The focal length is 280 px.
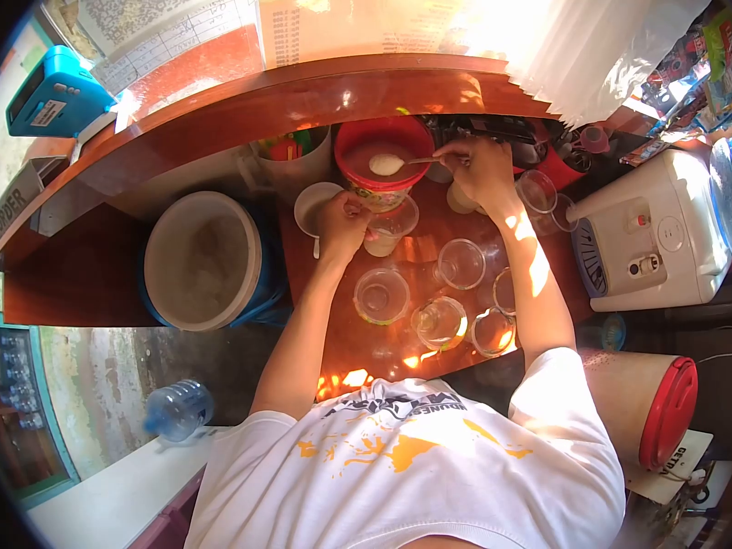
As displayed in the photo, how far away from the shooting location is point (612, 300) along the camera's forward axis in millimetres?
509

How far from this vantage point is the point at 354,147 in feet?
1.53

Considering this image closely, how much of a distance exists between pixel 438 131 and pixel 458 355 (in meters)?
0.44

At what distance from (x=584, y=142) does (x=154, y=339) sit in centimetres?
208.9

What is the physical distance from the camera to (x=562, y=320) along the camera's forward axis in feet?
0.96

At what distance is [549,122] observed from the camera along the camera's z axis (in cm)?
48.5

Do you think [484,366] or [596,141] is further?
[484,366]

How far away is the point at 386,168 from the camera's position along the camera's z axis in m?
0.40

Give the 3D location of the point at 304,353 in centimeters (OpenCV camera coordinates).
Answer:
(-7.6, 9.6, 33.1)

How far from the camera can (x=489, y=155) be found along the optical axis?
0.28 metres

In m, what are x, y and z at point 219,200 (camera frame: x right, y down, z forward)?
(-0.334, -0.165, 0.562)

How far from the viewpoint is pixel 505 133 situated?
1.248 feet

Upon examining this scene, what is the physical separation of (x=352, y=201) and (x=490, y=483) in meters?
0.39

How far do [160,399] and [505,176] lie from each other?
150.4cm

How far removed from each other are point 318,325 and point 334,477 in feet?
0.63

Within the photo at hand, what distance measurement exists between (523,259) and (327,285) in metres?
0.24

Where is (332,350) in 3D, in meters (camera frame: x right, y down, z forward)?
(-0.066, 0.150, 0.539)

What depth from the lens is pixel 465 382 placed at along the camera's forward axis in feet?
3.51

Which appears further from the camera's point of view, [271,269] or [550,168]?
[271,269]

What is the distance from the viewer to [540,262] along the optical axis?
291 millimetres

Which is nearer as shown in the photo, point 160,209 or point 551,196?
point 551,196
